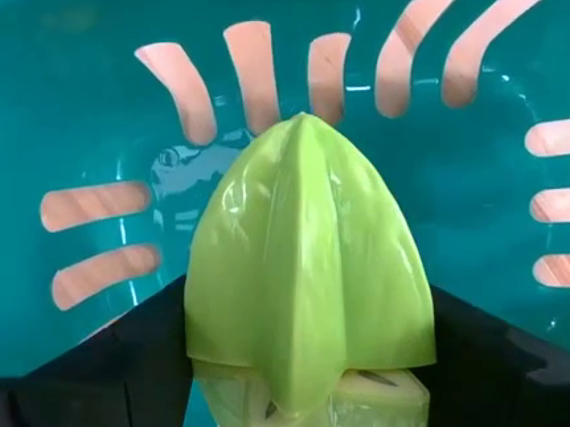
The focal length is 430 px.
Estimate how far point (x=466, y=58) lies from point (x=491, y=194) in the physical scene. No need to be exact.
Around 55 millimeters.
Estimate how far point (x=557, y=224) lies from point (x=493, y=278) in the physical scene. No need to be exact.
Around 32 millimeters.
Estimate how far point (x=135, y=60) lies from point (x=540, y=206) in the physical scene. No need to be exact.
Around 162 millimeters.
Is point (x=482, y=148) less than 400 millimeters away from where the picture was taken? Write 1 for yes and 0 for no.
1
Could you estimate how far point (x=557, y=224) is from the camera? No need to be exact.
Roughly 178 millimeters.
How far back is point (x=493, y=278) relative to point (x=135, y=60), as seen by the camera? No need to be exact.
Looks like 63 millimeters.
